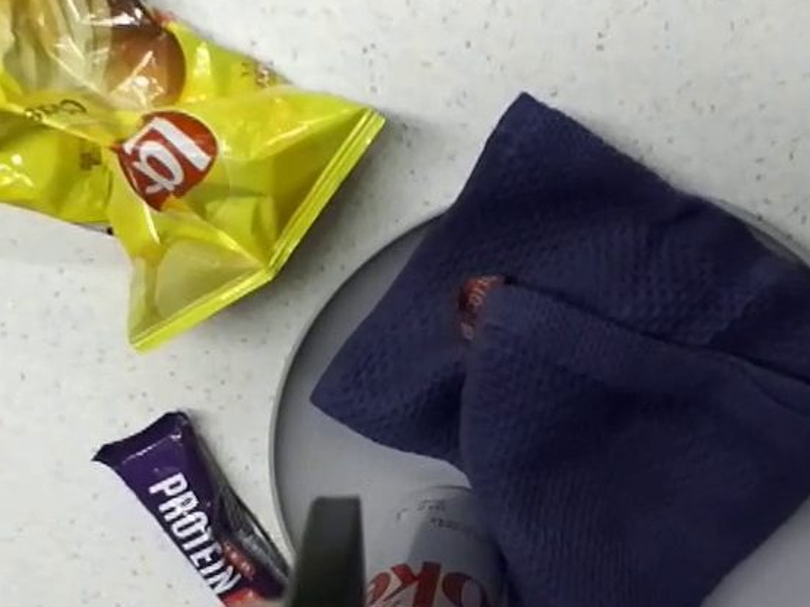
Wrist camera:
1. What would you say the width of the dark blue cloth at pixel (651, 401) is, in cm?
18.8
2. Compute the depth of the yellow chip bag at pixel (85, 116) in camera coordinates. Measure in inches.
14.7
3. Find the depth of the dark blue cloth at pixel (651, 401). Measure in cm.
41.0
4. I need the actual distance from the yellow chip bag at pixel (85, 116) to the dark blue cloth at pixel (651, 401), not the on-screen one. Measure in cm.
23.1
